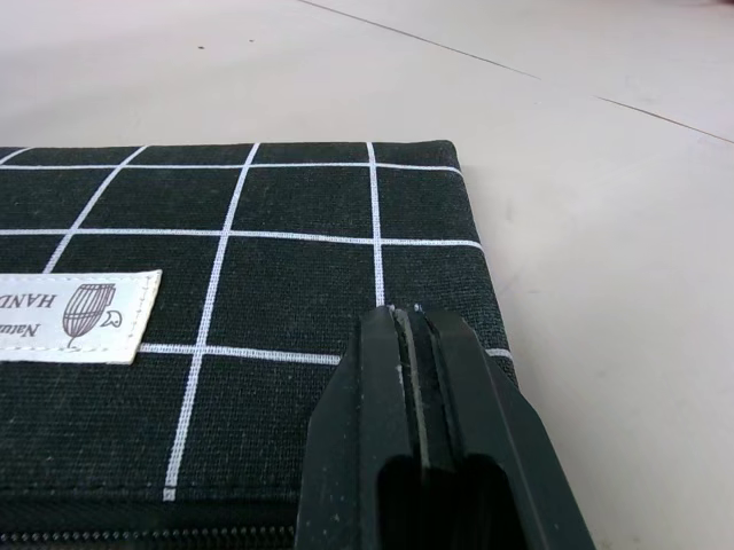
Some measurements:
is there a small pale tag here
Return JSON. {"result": true}
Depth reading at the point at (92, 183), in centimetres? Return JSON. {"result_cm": 13.6}
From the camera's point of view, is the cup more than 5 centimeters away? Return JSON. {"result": null}
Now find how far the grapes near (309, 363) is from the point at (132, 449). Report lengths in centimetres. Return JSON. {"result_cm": null}
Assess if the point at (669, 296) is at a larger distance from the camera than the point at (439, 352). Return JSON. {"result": true}
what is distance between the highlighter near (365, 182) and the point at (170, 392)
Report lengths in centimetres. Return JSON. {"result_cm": null}
